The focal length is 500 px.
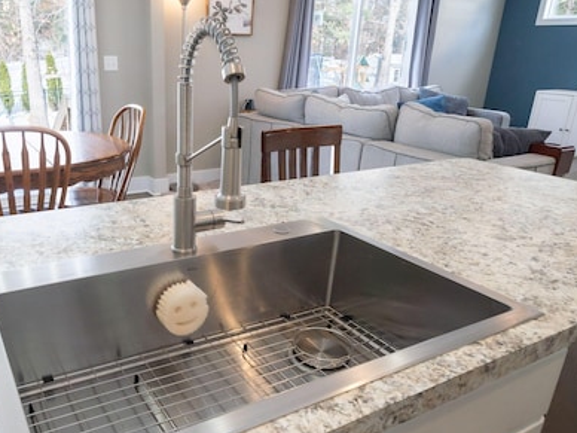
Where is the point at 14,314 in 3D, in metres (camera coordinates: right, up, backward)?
(-0.46, -0.17, -0.77)

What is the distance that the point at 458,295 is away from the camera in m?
0.97

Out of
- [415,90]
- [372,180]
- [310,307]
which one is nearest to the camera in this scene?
[310,307]

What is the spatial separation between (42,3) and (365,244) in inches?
151

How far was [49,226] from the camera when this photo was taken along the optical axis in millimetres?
1070

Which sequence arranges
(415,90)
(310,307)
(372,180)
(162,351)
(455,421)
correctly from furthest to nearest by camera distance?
(415,90) > (372,180) > (310,307) > (162,351) > (455,421)

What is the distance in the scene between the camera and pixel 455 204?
4.84ft

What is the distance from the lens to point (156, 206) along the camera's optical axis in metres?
1.27

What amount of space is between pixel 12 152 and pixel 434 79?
570cm

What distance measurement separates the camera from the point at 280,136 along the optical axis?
1.87m

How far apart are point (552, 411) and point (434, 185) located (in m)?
0.83

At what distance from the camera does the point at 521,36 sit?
23.0 ft

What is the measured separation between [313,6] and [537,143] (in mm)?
2595

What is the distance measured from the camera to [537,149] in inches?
150

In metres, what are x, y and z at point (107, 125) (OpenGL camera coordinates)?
(-1.60, 0.80, -4.24)

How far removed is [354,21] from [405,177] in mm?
4658

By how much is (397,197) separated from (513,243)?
38 cm

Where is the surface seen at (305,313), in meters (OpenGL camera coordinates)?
(0.04, -0.22, -1.15)

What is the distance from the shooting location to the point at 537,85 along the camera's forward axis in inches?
271

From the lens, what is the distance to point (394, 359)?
717 mm

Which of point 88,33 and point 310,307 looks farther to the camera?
point 88,33

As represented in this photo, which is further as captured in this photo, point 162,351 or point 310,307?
point 310,307

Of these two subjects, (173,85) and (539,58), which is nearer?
(173,85)
